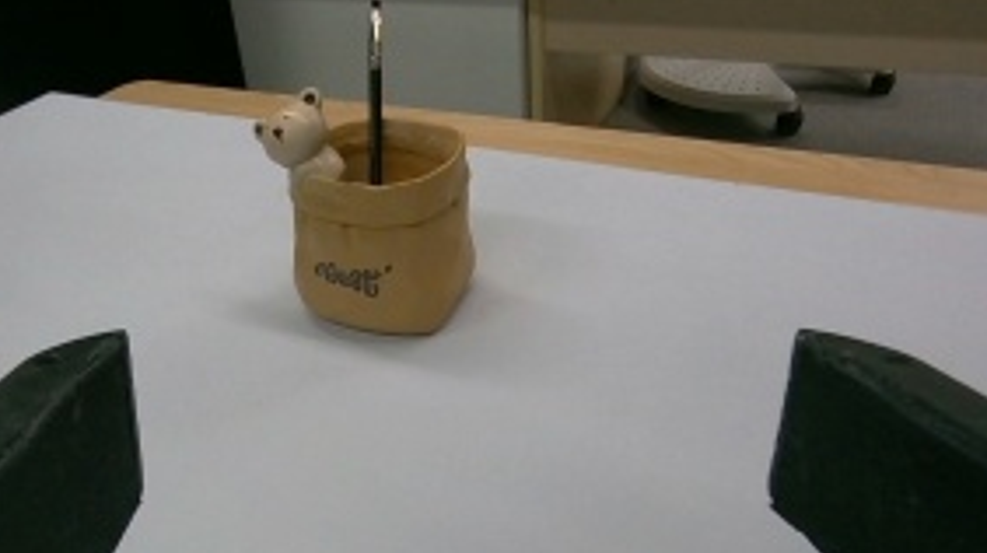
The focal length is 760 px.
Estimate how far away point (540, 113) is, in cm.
161.9
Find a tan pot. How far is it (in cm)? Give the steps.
Location: (386, 253)
Edge pixels: (297, 230), (468, 223)
Size in pixels = sqrt((468 - 297)^2 + (230 - 223)^2) = 171 px
Actual size: about 7.4 cm
Distance = focal length * actual size / size in pixels = 760 * 7.4 / 171 = 32.9 cm
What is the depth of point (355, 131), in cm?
35.5
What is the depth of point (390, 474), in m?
0.278
